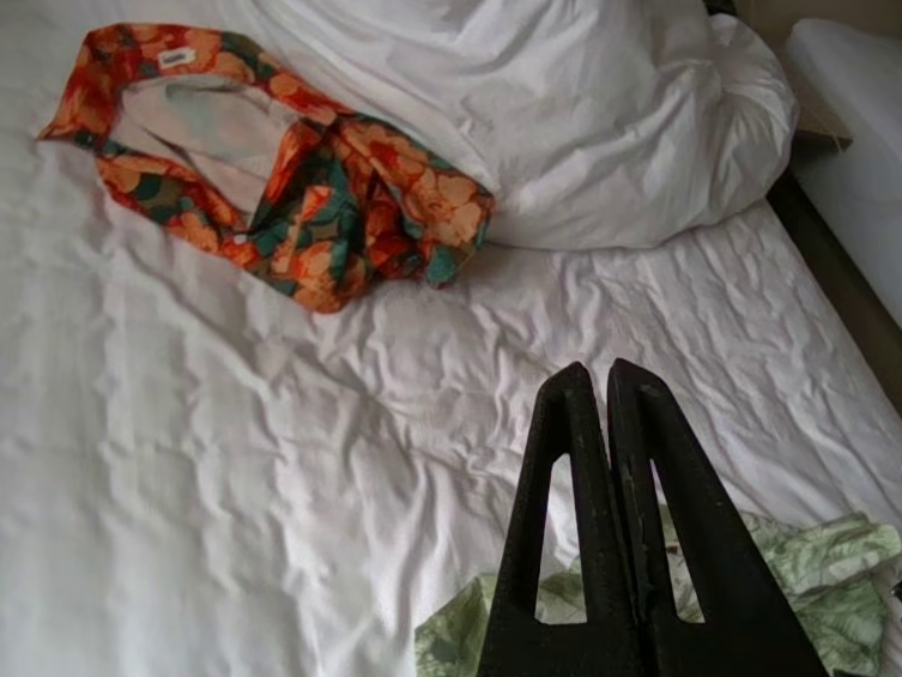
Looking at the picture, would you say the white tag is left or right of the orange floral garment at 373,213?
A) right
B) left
B)
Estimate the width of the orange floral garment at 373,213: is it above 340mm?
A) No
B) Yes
A)
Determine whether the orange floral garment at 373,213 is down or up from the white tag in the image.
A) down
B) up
A)
